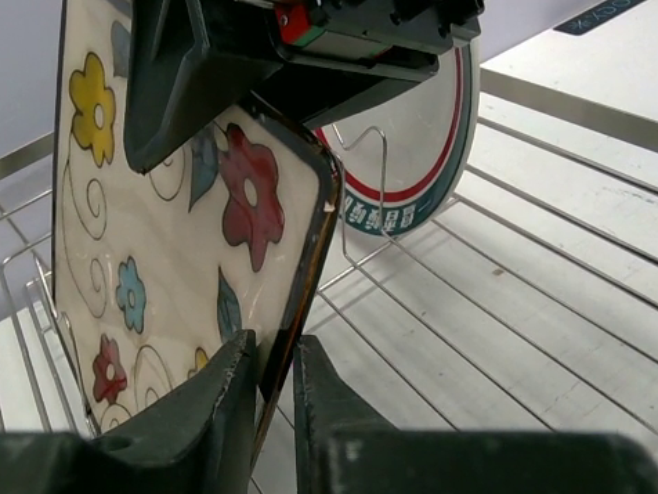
What distance is there between point (x=581, y=145) and point (x=510, y=125)? In mm, please. Tell me briefly. Answer: The distance is about 63 mm.
Depth to point (x=11, y=46), please. In mm, please. Tell me briefly. Answer: About 351 mm from the camera.
Tell me: point (x=302, y=266) or point (x=436, y=253), which is nearer the camera? Tell me briefly. Answer: The nearer one is point (x=302, y=266).
Quick one: point (x=351, y=58) or point (x=581, y=145), which is farther out from the camera? Tell me briefly. Answer: Point (x=581, y=145).
Does point (x=322, y=356) appear closer to the camera than point (x=510, y=125) in this picture? Answer: yes
Work out how far point (x=302, y=266) is from point (x=436, y=253). In mm, please. Tell me briefly. Answer: About 253 mm.
